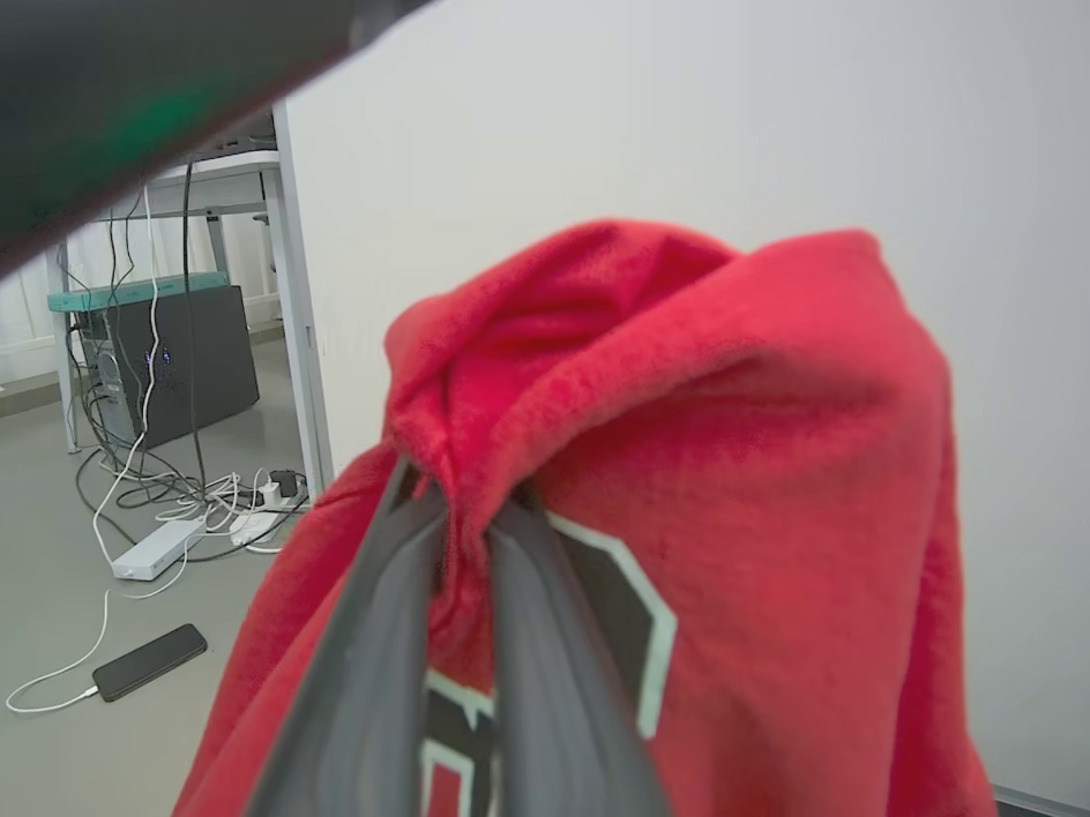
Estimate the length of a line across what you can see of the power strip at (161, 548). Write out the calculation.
True size ≈ 20.8 cm
Edges: (121, 578), (202, 519)
Apparent size = √((202 - 121)² + (578 - 519)²) = 100 px
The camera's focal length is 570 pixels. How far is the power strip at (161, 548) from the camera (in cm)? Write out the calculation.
Distance = focal length · true size / apparent size = 570 · 20.8 / 100 = 118.6 cm
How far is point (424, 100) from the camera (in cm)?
67.2
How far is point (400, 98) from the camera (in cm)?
68.7
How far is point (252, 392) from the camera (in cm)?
230.0
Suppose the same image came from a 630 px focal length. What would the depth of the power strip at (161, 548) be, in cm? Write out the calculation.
Distance = focal length · true size / apparent size = 630 · 20.8 / 100 = 131.0 cm
